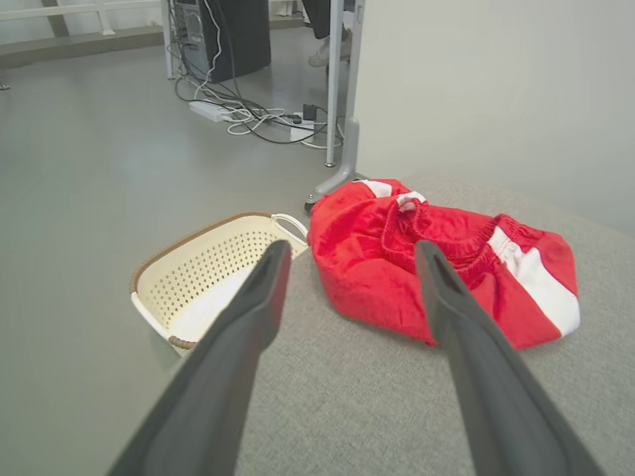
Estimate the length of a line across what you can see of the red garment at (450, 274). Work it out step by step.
True size ≈ 23.4 cm
Edges: (309, 230), (578, 314)
Size in the image = sqrt((578 - 309)^2 + (314 - 230)^2) = 282 px
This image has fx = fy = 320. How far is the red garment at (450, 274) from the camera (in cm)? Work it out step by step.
Distance from the camera = focal length * true size / size in the image = 320 * 23.4 / 282 = 26.6 cm
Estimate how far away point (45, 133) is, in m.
1.31
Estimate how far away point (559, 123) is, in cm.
62.3
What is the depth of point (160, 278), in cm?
57.8
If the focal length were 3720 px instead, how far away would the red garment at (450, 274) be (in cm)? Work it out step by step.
Distance from the camera = focal length * true size / size in the image = 3720 * 23.4 / 282 = 308.7 cm
